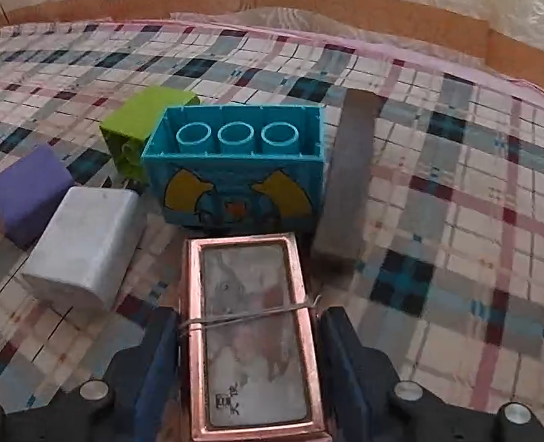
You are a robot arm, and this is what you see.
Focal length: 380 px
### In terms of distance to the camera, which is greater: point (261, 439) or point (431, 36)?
Point (431, 36)

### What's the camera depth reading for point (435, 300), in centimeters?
13.2 centimeters

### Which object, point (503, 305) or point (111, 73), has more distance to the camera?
Point (111, 73)

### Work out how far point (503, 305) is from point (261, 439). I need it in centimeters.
10.5 centimeters

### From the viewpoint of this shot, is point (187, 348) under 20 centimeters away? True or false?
True

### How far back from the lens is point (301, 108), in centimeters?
13.9 centimeters

